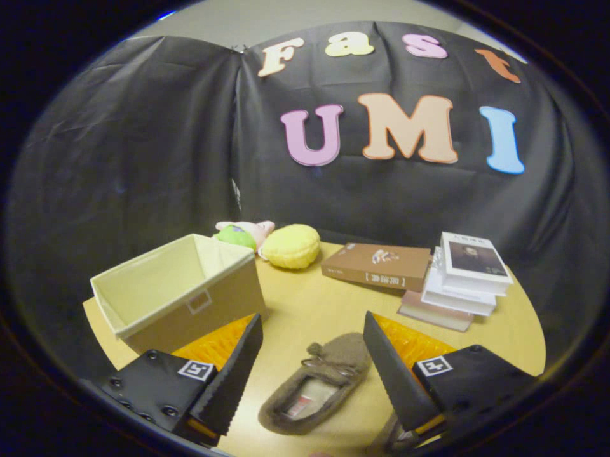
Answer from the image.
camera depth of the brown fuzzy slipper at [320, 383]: 8.9 in
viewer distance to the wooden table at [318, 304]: 16.8 in
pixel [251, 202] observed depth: 42.0 in
